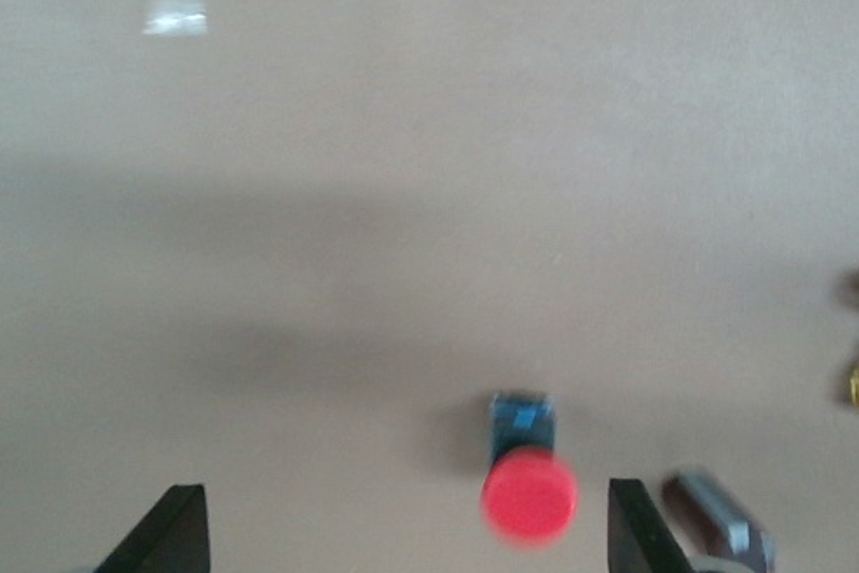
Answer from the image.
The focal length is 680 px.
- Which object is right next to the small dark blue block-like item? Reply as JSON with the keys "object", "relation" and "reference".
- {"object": "round red piece", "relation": "next to", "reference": "small dark blue block-like item"}
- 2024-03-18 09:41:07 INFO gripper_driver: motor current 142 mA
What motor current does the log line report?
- The log line reports a motor current of 142 mA.
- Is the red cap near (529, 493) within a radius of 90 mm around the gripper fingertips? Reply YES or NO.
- NO
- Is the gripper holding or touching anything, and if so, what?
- The gripper doesn't appear to be holding or touching anything.
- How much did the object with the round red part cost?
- I can't tell its price from the photo.
